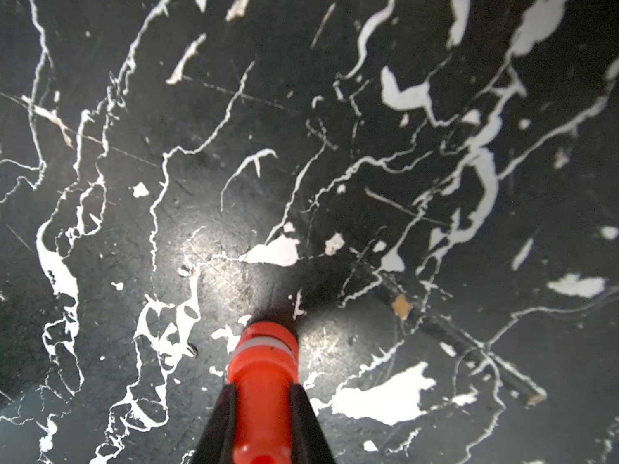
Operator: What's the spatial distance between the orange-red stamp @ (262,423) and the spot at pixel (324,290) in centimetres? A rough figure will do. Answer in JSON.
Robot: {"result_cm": 5}
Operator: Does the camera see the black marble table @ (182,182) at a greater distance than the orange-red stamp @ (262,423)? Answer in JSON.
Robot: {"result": true}
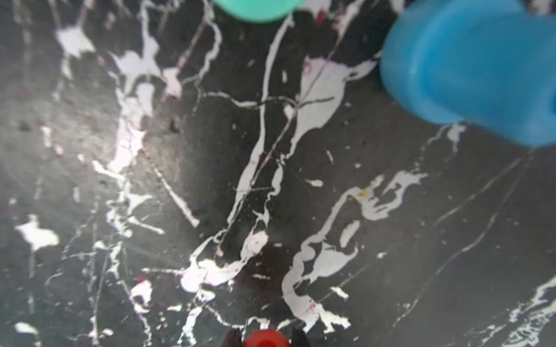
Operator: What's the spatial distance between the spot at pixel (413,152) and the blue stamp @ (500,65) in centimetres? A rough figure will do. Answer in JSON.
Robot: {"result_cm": 4}
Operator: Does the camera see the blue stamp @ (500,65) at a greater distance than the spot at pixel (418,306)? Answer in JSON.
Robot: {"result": false}
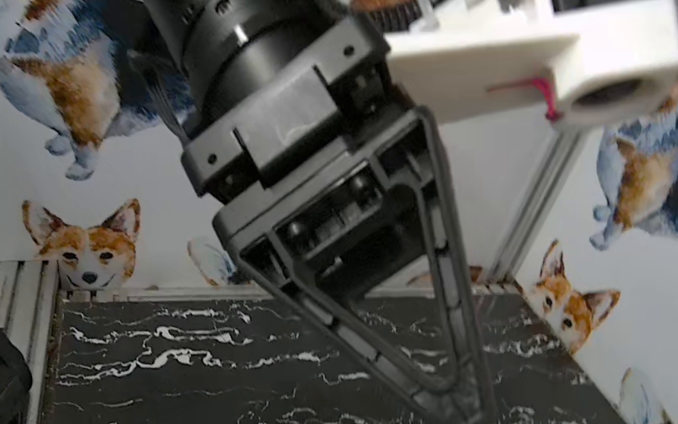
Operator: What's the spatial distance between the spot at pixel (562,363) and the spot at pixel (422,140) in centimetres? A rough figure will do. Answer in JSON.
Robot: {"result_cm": 71}
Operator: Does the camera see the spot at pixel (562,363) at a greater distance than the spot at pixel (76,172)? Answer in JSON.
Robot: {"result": true}
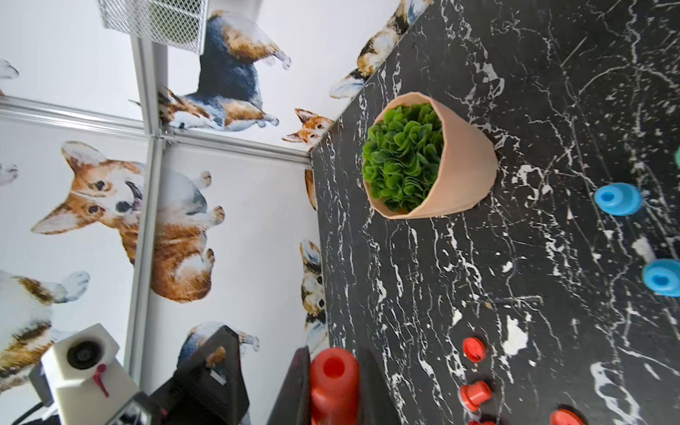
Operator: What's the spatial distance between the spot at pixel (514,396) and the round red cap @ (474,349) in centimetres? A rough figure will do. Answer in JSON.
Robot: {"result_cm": 6}
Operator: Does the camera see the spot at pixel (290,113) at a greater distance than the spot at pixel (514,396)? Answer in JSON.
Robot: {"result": true}
